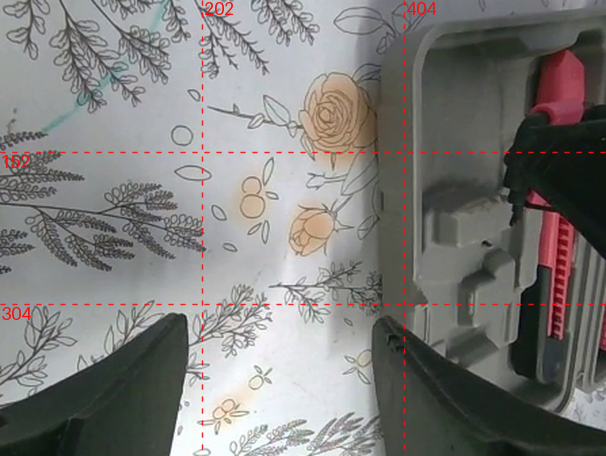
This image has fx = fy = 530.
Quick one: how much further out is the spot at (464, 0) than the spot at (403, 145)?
Around 0.027 meters.
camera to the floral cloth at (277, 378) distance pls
Around 0.190 meters.
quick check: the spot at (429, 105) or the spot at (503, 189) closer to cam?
The spot at (429, 105).
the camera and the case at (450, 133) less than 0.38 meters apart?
Yes.
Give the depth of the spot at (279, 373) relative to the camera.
Around 0.191 meters.
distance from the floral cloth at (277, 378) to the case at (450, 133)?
Around 0.110 meters.
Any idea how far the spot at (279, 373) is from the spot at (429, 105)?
Around 0.110 meters.
